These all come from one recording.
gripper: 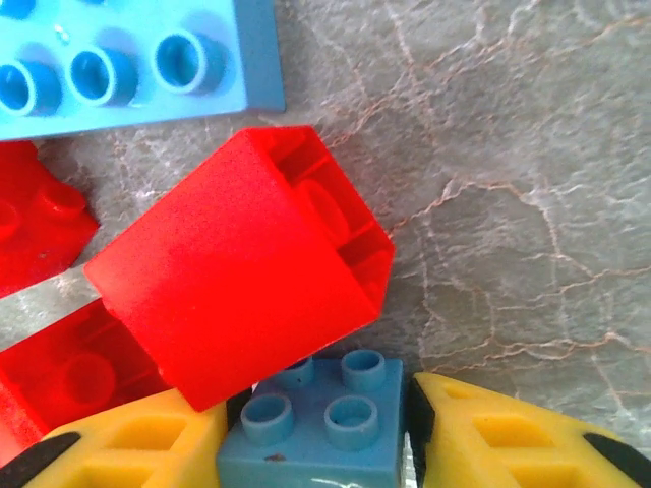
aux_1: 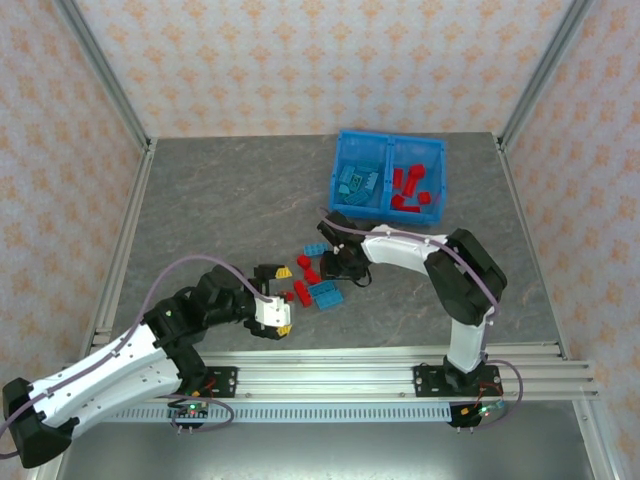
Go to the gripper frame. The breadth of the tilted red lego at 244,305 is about 0.043 m.
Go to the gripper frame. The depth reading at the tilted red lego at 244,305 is 0.059 m.
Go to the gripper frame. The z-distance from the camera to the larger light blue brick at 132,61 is 0.065 m.
